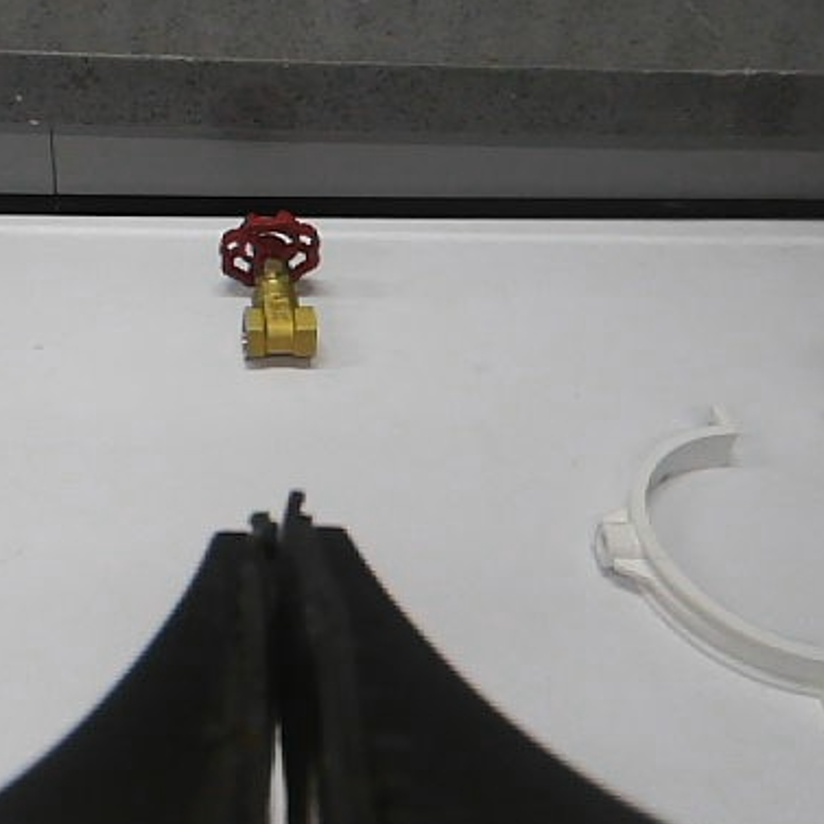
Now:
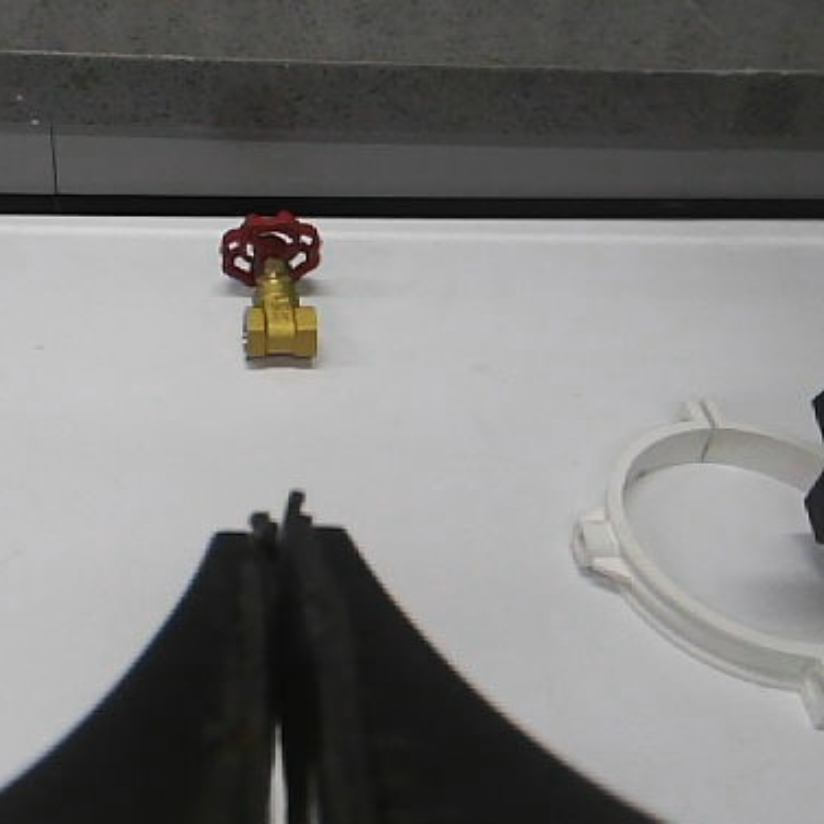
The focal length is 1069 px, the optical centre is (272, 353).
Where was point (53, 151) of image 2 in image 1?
[52, 152]
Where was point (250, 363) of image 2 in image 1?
[249, 363]
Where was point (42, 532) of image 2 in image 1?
[42, 532]
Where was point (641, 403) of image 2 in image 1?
[641, 402]
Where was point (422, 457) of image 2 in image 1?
[423, 457]
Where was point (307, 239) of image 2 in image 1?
[306, 239]
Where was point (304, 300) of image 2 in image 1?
[304, 300]
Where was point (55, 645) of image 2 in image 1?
[56, 645]
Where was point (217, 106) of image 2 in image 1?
[217, 106]
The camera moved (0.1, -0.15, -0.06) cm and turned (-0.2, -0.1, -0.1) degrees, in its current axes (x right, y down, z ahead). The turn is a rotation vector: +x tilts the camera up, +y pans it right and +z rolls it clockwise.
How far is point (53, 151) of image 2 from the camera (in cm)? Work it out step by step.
In image 1: (52, 152)
Lens distortion: small
Corrected for the turn = (52, 152) rotated by (0.2, 0.1, 0.1) degrees = (54, 148)
Shift in y = 148 - 151 = -3 px, too small to triangulate
Estimated depth ≈ 59.1 cm
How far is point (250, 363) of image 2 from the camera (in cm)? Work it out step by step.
In image 1: (249, 363)
Lens distortion: small
Corrected for the turn = (249, 363) rotated by (0.2, 0.1, 0.1) degrees = (251, 359)
Shift in y = 359 - 363 = -4 px, too small to triangulate
Estimated depth ≈ 51.9 cm
